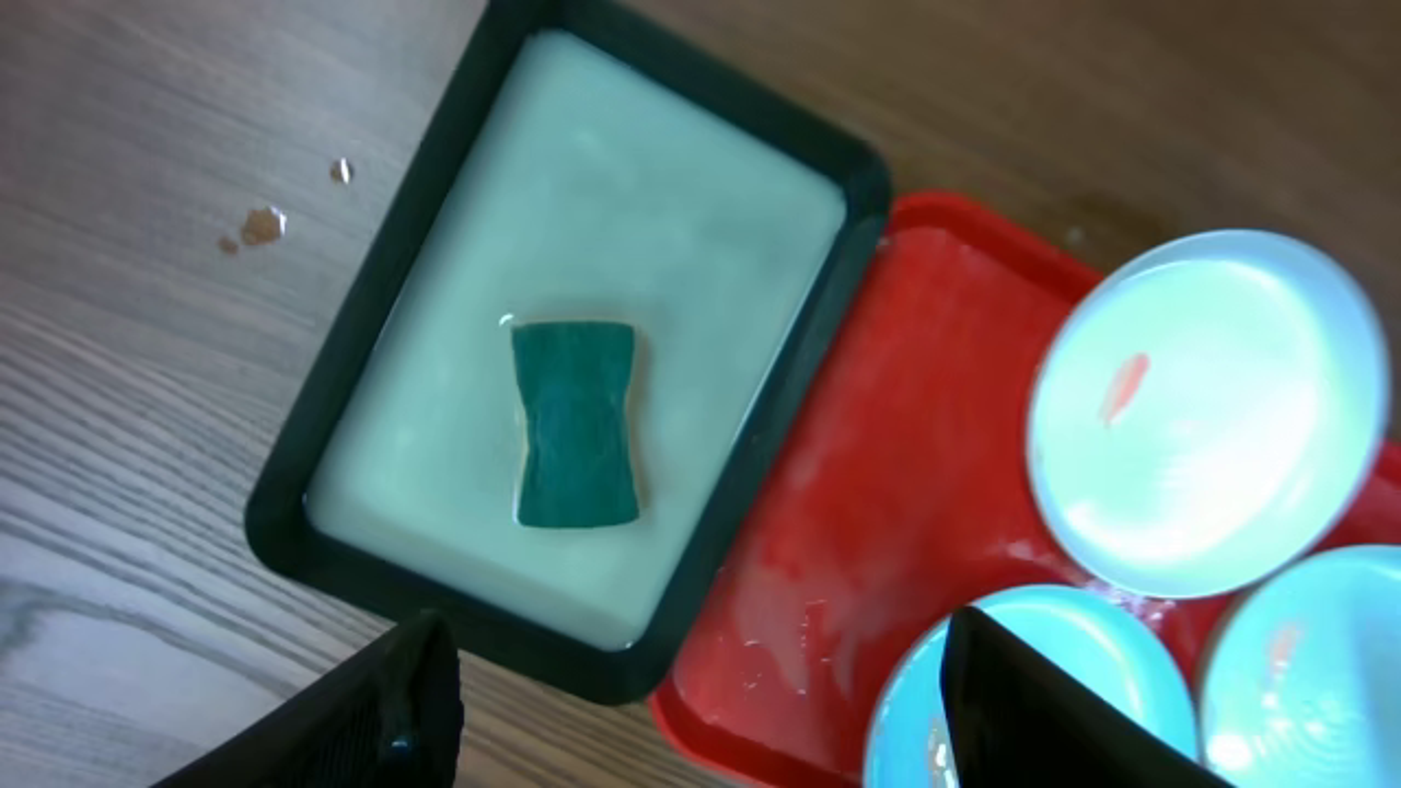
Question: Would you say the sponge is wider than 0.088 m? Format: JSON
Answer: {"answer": false}

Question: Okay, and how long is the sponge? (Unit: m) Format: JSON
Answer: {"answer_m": 0.087}

